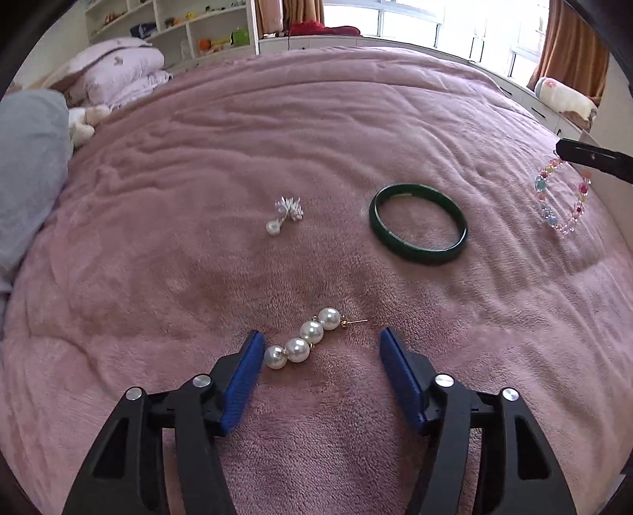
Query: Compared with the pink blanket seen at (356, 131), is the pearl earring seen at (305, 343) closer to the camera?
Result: Yes.
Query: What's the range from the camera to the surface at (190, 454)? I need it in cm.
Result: I'd say 4.3 centimeters.
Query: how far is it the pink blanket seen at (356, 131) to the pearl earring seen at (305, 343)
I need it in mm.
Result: 239 millimeters or so.
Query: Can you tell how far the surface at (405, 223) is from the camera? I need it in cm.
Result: It's roughly 15.9 centimeters from the lens.
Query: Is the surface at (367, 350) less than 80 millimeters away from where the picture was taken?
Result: No.
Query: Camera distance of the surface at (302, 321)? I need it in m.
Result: The camera is 0.123 meters from the surface at (302, 321).
